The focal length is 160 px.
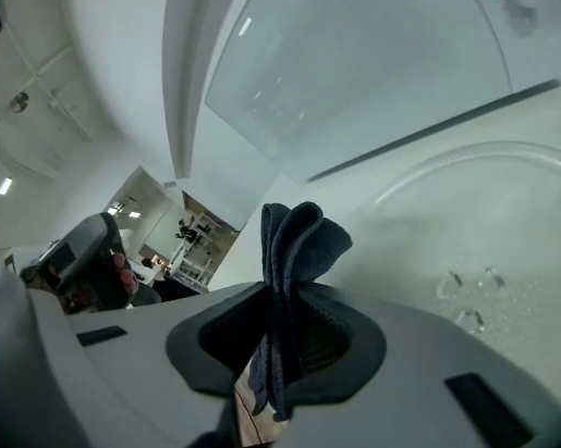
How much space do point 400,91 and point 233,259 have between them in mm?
464

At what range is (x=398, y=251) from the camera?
127mm

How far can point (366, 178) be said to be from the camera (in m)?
0.216

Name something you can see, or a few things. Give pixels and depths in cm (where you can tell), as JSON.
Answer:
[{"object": "plate", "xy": [499, 241]}, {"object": "dark blue cloth", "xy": [292, 250], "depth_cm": 9.5}]

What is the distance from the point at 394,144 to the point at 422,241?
0.166 m

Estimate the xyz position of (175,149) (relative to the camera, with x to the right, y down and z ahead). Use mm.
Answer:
(-1080, -735, 1404)

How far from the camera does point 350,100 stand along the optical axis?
0.152 metres

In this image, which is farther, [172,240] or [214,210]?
[172,240]

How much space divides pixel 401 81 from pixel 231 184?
1.660m

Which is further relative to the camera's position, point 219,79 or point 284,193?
point 284,193

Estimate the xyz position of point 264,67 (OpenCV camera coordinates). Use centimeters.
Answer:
(-2.1, -19.3, 15.0)

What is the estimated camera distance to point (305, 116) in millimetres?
198

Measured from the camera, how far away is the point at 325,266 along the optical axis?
11.8cm

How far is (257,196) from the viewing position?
1551mm

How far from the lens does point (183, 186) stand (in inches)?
105.79

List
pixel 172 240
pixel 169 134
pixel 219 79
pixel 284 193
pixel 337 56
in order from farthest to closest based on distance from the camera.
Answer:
1. pixel 172 240
2. pixel 169 134
3. pixel 284 193
4. pixel 219 79
5. pixel 337 56

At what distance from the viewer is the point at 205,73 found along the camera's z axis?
0.581 metres

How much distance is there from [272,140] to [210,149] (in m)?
1.234
